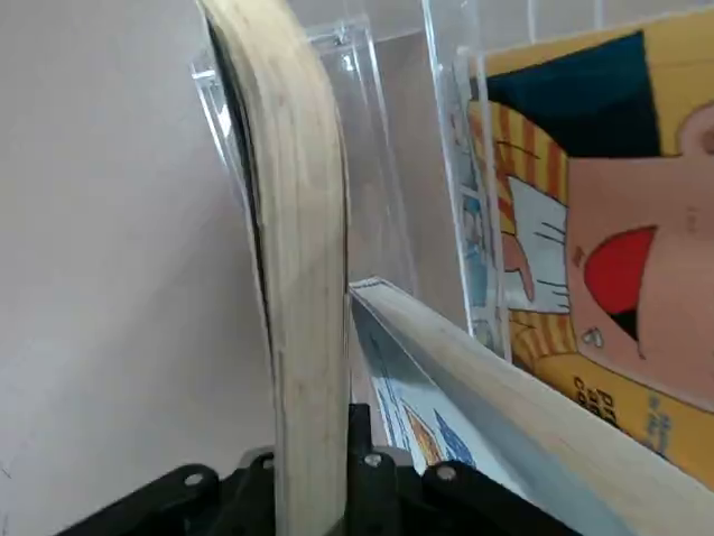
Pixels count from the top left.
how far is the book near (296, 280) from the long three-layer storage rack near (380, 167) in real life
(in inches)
10.7 inches
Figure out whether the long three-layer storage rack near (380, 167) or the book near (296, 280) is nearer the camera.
the book
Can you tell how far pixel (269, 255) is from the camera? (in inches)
2.8 inches
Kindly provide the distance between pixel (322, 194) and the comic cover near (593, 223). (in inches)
3.3 inches
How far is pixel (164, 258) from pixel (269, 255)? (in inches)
11.4 inches
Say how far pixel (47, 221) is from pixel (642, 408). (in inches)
14.1 inches
